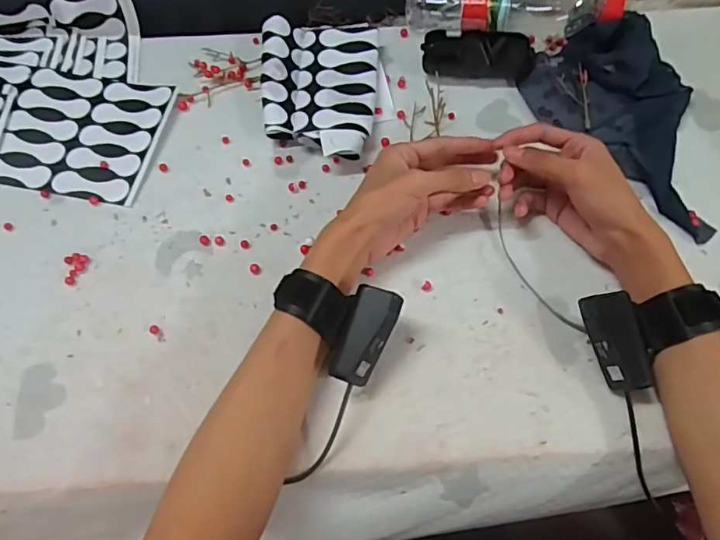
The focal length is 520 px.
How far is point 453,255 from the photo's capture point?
1.482 feet

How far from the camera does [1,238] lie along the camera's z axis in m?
0.464

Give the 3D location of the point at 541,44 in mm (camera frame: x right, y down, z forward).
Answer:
(195, -242, 554)

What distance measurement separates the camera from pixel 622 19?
1.699ft

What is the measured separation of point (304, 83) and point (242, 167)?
4.20 inches

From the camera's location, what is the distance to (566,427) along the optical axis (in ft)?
1.248

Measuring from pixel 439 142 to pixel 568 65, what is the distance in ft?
0.649

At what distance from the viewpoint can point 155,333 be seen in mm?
424

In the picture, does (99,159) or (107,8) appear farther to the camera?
(107,8)

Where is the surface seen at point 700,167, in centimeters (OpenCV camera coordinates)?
(31.8, -9.6, 48.0)

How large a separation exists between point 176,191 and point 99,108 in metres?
0.136

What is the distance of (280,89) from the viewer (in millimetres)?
513

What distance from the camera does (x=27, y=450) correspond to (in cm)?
38.7

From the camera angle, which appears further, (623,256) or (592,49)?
(592,49)

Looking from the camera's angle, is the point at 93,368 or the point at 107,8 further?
the point at 107,8

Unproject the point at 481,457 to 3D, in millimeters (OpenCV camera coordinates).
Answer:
(87, 135, 375)

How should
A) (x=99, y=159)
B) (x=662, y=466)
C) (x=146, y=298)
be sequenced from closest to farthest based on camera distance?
(x=662, y=466) < (x=146, y=298) < (x=99, y=159)

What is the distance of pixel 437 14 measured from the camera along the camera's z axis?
22.68 inches

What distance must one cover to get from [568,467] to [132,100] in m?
0.522

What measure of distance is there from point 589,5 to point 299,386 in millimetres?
469

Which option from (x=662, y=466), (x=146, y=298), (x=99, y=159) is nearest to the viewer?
(x=662, y=466)

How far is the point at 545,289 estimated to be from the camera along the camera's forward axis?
434mm

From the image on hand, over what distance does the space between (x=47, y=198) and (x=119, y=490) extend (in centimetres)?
27.4
